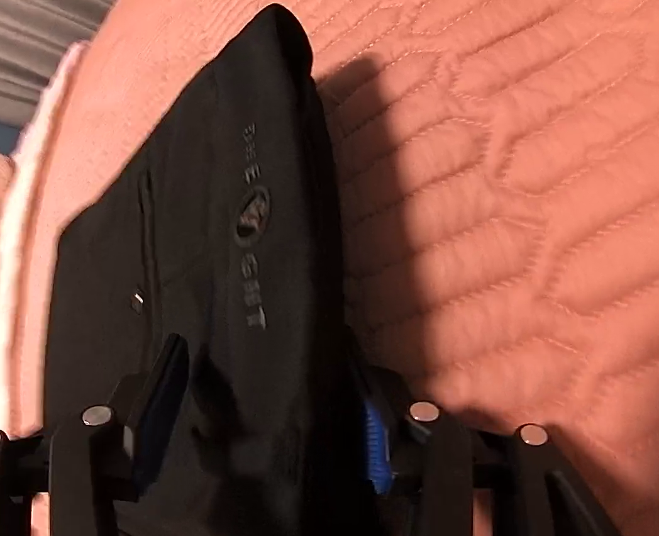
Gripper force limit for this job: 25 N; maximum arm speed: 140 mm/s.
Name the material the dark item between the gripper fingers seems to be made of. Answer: Fabric
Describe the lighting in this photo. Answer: Warm and dim, with strong shadows
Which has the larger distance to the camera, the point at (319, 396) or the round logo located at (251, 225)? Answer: round logo located at (251, 225)
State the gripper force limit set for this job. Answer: The gripper force limit is 25 N.
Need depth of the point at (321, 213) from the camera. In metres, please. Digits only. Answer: 0.113
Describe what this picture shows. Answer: A folded black garment or piece of fabric with a zipper and a printed logo lies on a quilted pink-orange bedspread, with black gripper parts at the bottom of the view.
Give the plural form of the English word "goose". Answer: Geese
